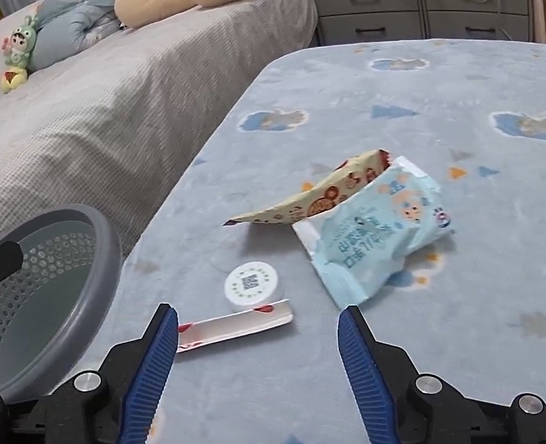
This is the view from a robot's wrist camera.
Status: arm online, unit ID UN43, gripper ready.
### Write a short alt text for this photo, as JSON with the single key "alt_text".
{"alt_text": "Robot gripper over a pale blue patterned surface with small wrappers, a round white item and a grey basket at the left"}

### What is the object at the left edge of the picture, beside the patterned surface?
It is a round grey basket or bin with holes in its side.

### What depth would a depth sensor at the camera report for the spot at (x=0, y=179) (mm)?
427 mm

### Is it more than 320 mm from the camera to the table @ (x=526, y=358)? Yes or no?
No

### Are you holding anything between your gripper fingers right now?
No, nothing is gripped between my fingers.

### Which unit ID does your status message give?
The status message gives the unit ID as UN43.

